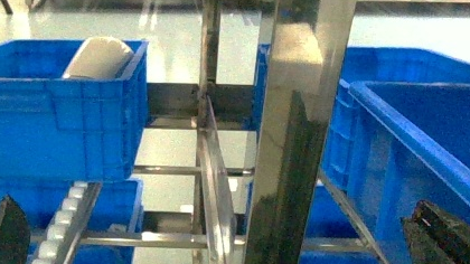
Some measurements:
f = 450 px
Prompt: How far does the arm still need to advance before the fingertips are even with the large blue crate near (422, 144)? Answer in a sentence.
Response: Only counting the approach direction, the large blue crate near (422, 144) is forward of the fingertip plane by 27.6 centimetres.

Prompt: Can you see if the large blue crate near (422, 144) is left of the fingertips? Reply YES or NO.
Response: NO

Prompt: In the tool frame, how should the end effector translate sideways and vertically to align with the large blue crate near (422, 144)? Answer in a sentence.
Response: The alignment correction needed for the large blue crate near (422, 144) in the tool frame is 21.9 centimetres right and 16.2 centimetres down.

